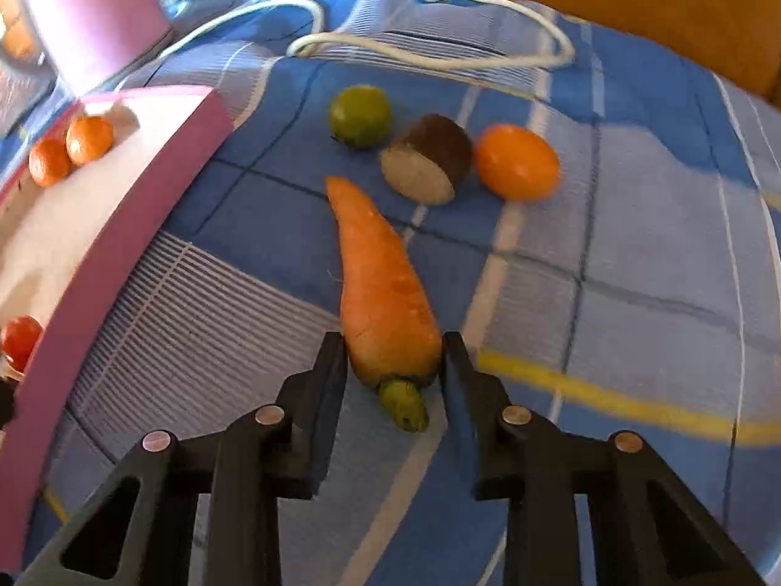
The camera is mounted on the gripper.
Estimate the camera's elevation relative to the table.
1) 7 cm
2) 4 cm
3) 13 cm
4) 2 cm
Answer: 3)
